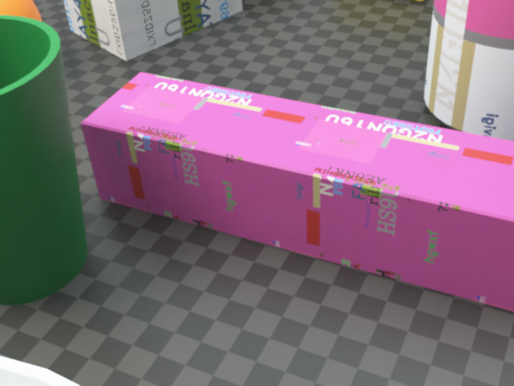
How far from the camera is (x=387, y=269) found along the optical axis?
0.25m

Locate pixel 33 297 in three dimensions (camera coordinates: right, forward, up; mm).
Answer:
(-83, 251, -39)

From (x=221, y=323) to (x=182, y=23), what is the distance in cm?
23.6

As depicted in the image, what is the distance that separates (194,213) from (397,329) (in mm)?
94

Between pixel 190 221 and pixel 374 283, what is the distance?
0.08 m

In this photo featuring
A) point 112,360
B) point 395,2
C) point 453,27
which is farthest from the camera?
point 395,2

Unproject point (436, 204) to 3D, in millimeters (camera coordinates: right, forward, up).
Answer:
(59, 221, -4)

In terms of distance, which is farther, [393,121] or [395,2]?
[395,2]

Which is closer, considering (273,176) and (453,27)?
(273,176)

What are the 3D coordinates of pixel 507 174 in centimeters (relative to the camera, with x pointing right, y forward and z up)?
(8.5, 23.0, 0.6)

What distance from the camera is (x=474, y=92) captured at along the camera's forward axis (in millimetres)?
300

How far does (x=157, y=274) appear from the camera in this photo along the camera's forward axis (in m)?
0.26

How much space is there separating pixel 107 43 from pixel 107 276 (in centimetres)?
19.4

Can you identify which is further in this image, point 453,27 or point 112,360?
point 453,27

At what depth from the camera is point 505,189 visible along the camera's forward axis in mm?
224

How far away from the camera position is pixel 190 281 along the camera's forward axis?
0.26 metres

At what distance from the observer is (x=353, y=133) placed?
0.25m

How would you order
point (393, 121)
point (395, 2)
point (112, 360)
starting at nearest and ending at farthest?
point (112, 360)
point (393, 121)
point (395, 2)

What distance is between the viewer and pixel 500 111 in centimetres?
29.9

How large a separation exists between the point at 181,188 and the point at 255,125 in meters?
0.04

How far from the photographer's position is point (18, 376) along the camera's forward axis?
0.532 feet

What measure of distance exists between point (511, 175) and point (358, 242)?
57mm

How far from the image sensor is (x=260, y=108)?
27.3 centimetres
